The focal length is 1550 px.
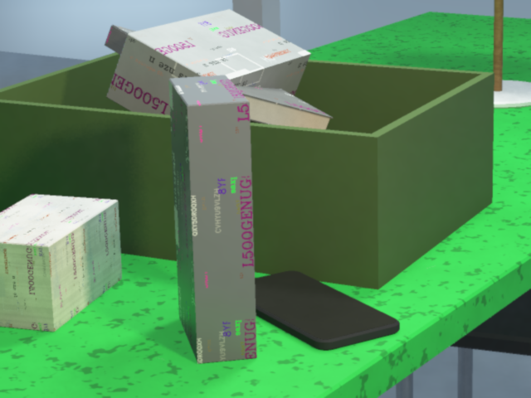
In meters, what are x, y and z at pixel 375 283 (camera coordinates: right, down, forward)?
(0.084, 0.064, 1.183)

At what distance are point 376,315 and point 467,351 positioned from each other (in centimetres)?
180.3

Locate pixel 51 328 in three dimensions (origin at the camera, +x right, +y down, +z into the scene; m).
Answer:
(-0.154, 0.093, 1.112)

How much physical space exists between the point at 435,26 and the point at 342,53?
253mm

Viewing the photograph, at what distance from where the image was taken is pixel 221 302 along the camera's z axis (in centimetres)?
103.7

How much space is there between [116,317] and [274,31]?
320.3 cm

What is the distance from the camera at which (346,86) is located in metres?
1.433

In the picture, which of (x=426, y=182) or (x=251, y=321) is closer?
(x=251, y=321)

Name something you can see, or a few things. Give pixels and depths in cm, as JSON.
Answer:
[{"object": "box", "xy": [56, 259], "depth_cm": 110.7}]

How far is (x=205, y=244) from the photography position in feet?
3.361

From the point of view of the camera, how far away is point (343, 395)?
101.4cm

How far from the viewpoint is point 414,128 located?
1215 millimetres

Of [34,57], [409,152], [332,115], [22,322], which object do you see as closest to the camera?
[22,322]

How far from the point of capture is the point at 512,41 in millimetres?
2184

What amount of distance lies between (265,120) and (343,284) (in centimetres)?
17.6

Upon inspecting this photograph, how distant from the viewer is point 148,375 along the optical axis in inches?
40.56

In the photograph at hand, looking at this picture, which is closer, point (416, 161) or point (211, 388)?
point (211, 388)

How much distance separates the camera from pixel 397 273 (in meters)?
1.215
